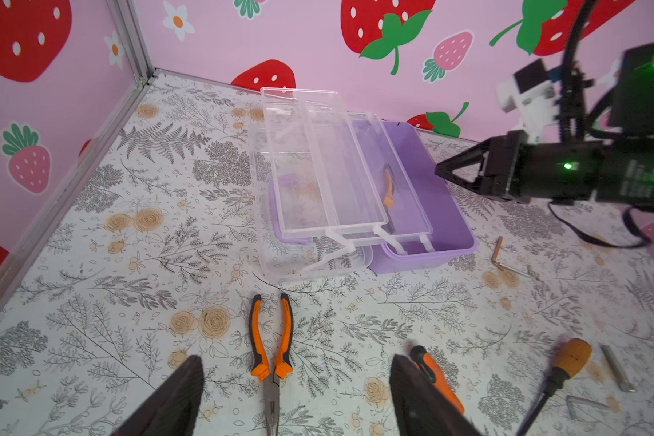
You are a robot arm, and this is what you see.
The gap from the gripper tips to the orange pliers at 282,366 is around 0.223 m.
